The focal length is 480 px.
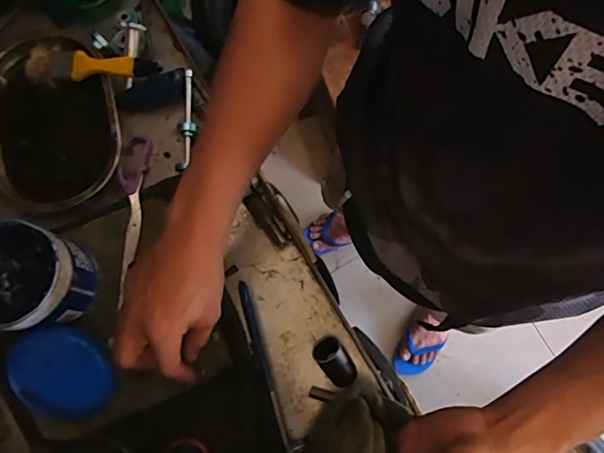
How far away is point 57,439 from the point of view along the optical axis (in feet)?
1.681

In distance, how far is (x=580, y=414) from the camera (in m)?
0.354

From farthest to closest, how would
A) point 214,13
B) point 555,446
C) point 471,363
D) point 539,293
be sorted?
point 471,363, point 214,13, point 539,293, point 555,446

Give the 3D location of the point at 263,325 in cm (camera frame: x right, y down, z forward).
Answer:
(-4.1, 10.7, 52.3)

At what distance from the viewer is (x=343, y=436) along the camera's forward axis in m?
0.378

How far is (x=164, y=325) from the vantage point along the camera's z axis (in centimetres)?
41.5

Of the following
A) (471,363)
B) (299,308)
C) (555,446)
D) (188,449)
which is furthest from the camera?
(471,363)

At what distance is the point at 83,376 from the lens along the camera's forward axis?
1.678ft

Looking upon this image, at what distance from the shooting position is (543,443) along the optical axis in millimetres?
358

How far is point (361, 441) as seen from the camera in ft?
1.225

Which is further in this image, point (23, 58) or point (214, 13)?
point (214, 13)

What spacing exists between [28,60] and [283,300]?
16.29 inches

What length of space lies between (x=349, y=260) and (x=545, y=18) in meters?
1.212

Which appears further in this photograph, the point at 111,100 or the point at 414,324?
the point at 414,324

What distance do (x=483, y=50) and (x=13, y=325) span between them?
0.457m

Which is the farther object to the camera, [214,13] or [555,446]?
[214,13]

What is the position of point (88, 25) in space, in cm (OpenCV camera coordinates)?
(-26.4, -25.1, 62.0)

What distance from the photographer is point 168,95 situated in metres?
0.577

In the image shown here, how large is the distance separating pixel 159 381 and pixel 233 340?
0.283 ft

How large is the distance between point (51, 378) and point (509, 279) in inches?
18.20

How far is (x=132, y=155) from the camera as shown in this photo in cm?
58.6

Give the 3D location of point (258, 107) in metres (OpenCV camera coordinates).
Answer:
(-0.036, -0.099, 0.404)

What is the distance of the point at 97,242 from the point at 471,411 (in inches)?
16.86
